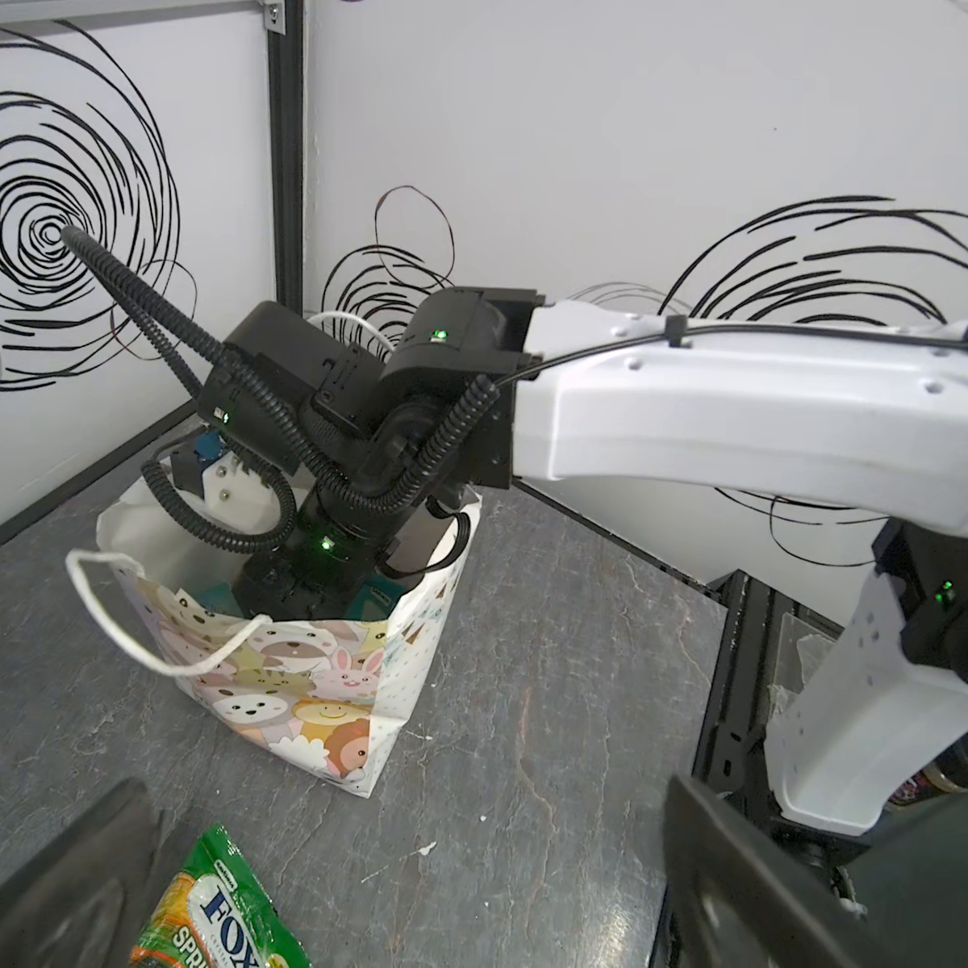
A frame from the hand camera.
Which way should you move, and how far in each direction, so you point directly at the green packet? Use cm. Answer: 13.3 cm to the left; 32.5 cm down.
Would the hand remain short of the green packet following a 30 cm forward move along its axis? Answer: No.
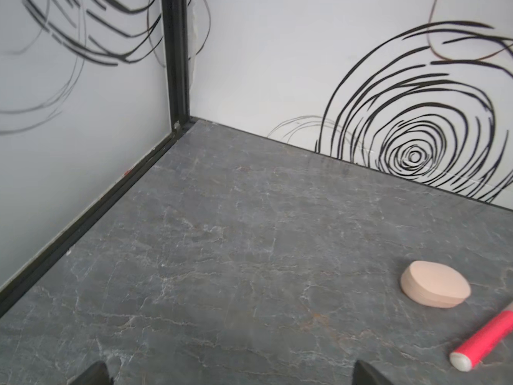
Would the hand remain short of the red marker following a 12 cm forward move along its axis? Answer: No.
